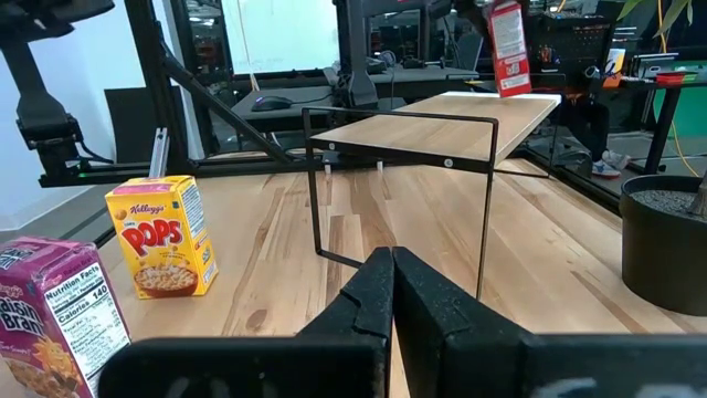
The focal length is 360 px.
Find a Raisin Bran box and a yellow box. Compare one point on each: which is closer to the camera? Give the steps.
Raisin Bran box: pixel (62, 324), depth ~ 22.9 cm
Yellow box: pixel (156, 209), depth ~ 34.2 cm
Compare the depths: 22.9 < 34.2
Closer to the camera: Raisin Bran box
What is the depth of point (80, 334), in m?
0.242
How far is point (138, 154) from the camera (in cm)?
321.6
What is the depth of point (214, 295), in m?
0.382
